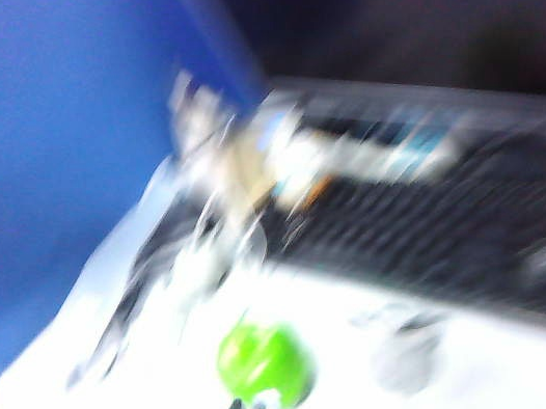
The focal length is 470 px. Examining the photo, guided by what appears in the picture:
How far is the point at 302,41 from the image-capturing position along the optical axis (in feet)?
1.402

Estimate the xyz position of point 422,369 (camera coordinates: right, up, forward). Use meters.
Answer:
(0.119, -0.131, 0.368)

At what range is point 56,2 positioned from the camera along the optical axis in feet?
1.937

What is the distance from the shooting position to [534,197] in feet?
1.221

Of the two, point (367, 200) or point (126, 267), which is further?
point (126, 267)

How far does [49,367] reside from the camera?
1.868 ft

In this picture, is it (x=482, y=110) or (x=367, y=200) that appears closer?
(x=482, y=110)

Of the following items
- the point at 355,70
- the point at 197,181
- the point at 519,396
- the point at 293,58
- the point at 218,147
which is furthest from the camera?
the point at 197,181

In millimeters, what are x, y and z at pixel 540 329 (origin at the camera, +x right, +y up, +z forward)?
(201, -94, 347)

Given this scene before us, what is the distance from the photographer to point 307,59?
44.4 cm

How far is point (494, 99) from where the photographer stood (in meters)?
0.330

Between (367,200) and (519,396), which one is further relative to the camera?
(367,200)

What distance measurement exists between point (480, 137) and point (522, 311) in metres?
0.202

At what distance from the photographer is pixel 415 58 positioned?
0.355m

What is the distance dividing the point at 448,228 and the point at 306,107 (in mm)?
227

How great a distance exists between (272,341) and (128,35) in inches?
18.83

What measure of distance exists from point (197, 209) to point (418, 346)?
1.142ft

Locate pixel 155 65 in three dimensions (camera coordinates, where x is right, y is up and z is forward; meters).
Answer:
(-0.166, 0.196, 0.683)

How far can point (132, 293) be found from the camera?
0.602 meters

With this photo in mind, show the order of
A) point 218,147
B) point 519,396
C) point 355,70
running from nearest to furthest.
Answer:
point 519,396
point 355,70
point 218,147

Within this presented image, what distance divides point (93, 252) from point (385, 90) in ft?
1.377

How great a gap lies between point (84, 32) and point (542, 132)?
0.542 m

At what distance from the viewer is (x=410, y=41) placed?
347mm
